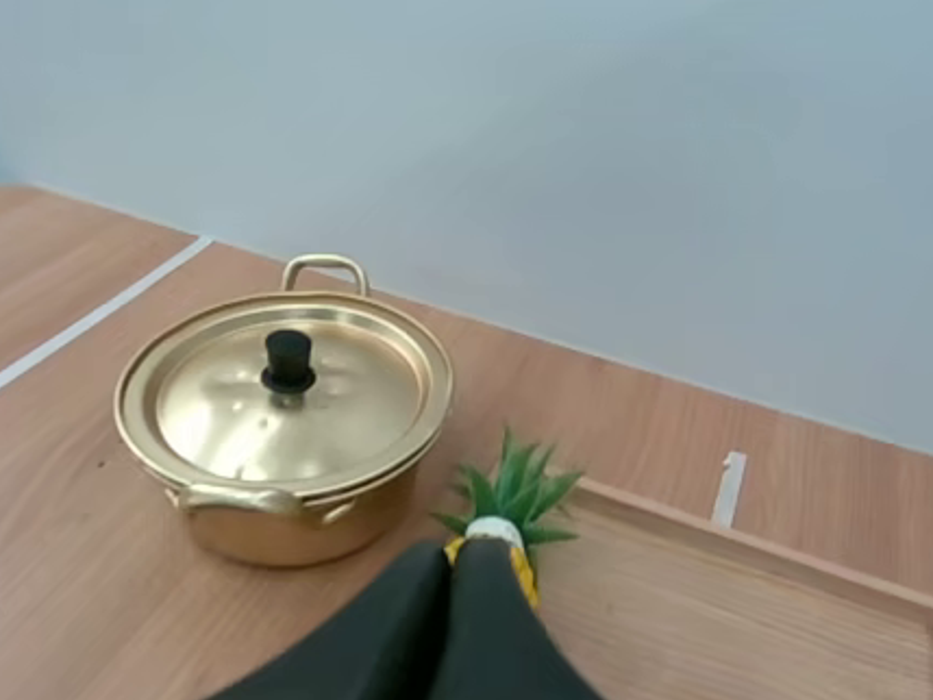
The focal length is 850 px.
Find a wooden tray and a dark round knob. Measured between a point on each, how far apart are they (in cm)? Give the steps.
Wooden tray: pixel (810, 677), depth ≈ 40.8 cm
Dark round knob: pixel (288, 372), depth ≈ 42.9 cm
Gap in the image plane ≈ 29.9 cm
Depth gap = 42.9 − 40.8 = 2.1 cm
Straight-line distance = √(gap in the image plane² + depth gap²) = √(29.9² + 2.1²) = 30.0 cm
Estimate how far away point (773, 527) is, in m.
0.50
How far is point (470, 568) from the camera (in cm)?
10.7
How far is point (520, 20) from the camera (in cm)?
50.2
